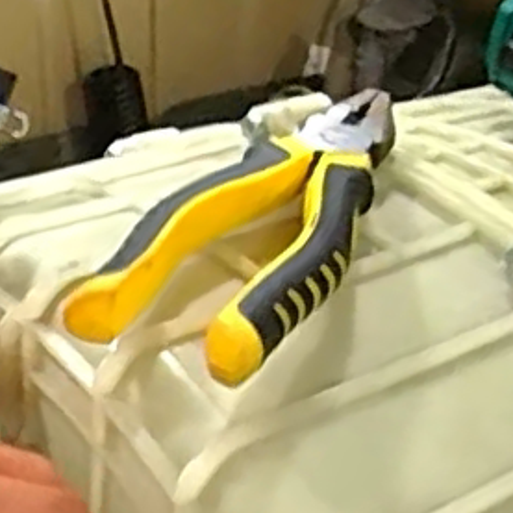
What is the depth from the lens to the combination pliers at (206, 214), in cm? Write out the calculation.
Opposite edges: (348, 97), (109, 342)
Physical size parallel to the image plane ≈ 10.8 cm
Size in the image = √((348 - 109)² + (342 - 97)²) = 342 px
Focal length ≈ 1070 px
Distance from the camera = focal length · physical size / size in the image = 1070 · 10.8 / 342 = 33.8 cm
